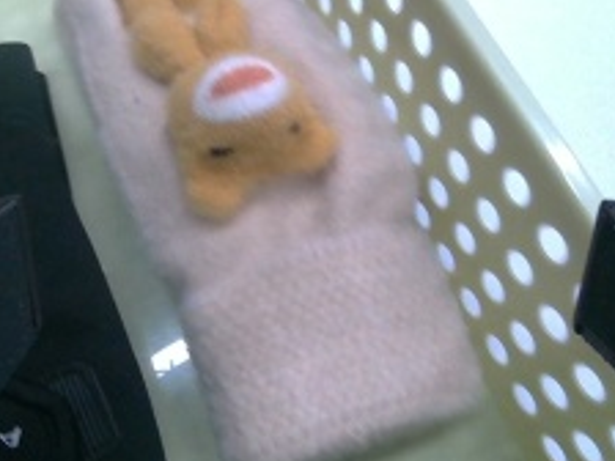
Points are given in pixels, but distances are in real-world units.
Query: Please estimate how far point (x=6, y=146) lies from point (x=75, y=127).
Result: 3 centimetres
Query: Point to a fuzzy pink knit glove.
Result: (x=306, y=308)
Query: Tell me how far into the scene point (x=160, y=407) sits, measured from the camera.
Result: 17 centimetres
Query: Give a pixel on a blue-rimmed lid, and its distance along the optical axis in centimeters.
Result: I don't see any blue-rimmed lid in this image.
